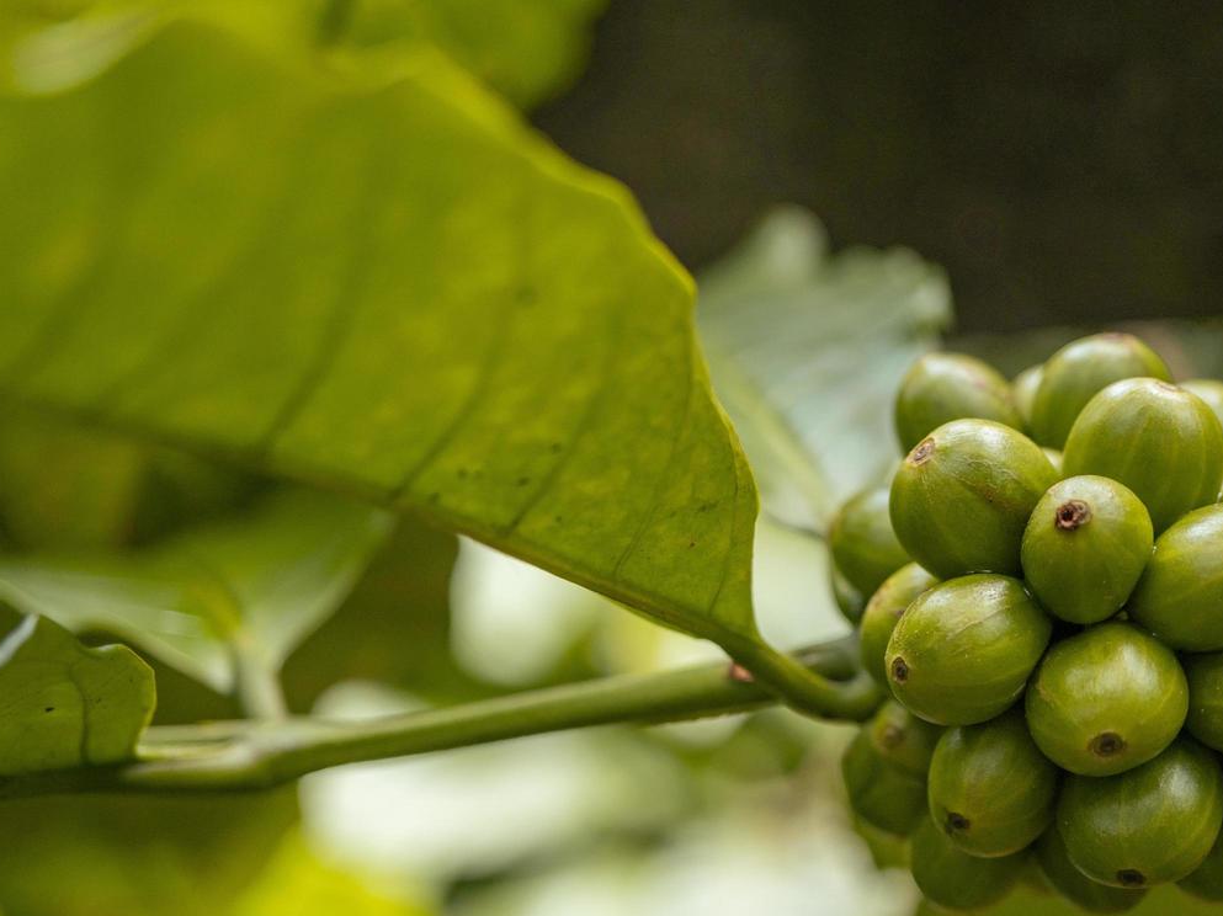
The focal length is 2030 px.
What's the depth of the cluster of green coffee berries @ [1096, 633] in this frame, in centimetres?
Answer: 15.6
